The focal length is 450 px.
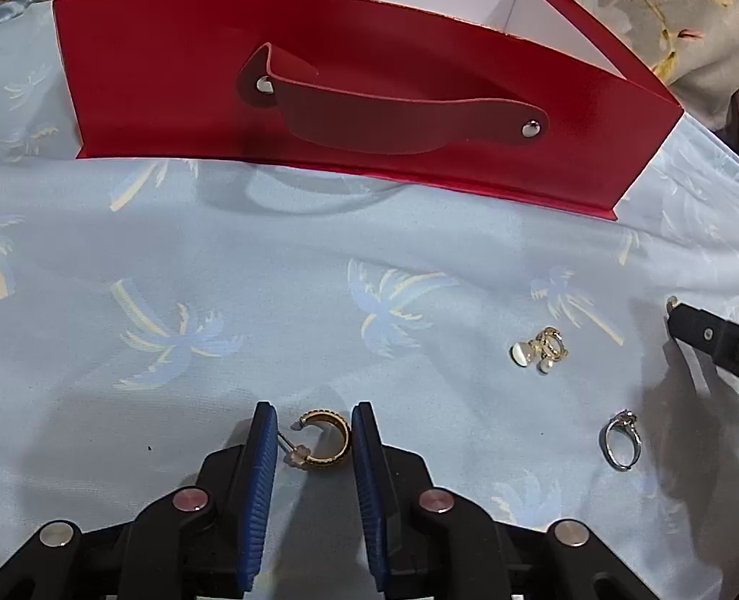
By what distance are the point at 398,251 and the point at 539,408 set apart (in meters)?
0.085

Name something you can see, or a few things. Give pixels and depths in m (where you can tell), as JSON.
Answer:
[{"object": "gold ribbed hoop earring", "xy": [327, 440]}, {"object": "blue palm-print cloth", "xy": [20, 300], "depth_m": 0.128}]

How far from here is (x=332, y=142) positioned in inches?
6.78

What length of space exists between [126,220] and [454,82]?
0.155 meters

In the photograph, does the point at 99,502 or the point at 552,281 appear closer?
the point at 99,502

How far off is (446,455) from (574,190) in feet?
0.623

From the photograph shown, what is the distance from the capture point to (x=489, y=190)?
0.769 ft

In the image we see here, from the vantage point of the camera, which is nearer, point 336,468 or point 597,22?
point 336,468

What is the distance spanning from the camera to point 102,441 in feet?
0.356

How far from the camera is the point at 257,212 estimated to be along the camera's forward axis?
18.1cm

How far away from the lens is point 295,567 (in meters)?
0.101

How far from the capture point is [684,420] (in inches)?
6.58

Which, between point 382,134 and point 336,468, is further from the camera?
point 382,134

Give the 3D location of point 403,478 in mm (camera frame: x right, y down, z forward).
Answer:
(8, 37, 89)

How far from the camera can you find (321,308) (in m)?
0.160

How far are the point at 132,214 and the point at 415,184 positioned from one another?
134mm

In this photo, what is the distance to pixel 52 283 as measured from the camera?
13.7 centimetres

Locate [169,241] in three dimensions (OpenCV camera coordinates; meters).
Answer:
(-0.078, -0.023, 0.163)
